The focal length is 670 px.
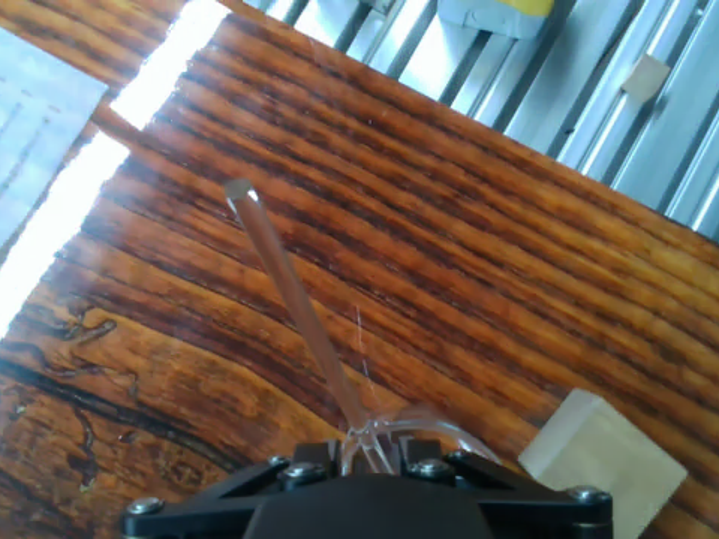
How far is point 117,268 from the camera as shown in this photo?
1.433ft

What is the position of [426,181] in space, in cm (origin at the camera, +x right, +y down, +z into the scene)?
(4.3, -5.7, 43.6)

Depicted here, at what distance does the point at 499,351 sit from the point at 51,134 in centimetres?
32.1

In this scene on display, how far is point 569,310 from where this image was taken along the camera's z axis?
0.424m

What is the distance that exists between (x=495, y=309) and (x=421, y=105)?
5.55 inches

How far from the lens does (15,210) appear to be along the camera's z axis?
0.443m

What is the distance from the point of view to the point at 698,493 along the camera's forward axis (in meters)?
0.408

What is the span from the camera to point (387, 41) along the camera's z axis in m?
0.449

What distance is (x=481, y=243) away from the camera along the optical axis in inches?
16.95

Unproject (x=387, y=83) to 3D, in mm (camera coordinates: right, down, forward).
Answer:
(18, -123, 444)

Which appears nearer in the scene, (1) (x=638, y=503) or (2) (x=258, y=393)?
(1) (x=638, y=503)

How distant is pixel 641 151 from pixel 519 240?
3.92 inches

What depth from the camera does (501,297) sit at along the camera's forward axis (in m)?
0.426

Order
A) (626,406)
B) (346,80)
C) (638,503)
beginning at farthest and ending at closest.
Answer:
(346,80)
(626,406)
(638,503)

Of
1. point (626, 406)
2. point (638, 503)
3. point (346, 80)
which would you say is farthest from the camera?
point (346, 80)

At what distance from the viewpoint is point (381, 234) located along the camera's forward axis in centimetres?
43.4

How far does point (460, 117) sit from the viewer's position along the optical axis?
1.443 ft

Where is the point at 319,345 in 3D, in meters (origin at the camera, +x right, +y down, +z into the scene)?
(-0.025, 0.047, 0.424)

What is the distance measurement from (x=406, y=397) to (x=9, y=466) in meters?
0.247

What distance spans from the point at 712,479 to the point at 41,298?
1.413ft

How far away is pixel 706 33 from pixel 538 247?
0.183 m

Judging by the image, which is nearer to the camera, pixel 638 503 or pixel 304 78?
pixel 638 503

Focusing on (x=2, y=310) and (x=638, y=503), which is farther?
(x=2, y=310)
